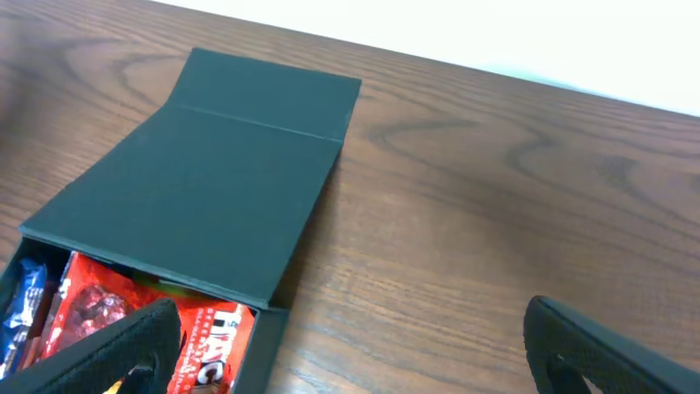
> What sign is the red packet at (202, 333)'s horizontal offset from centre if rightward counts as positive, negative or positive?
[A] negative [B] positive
A
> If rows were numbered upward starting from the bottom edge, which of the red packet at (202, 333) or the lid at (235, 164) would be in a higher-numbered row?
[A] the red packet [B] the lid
B
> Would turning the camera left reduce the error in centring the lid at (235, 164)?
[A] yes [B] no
A
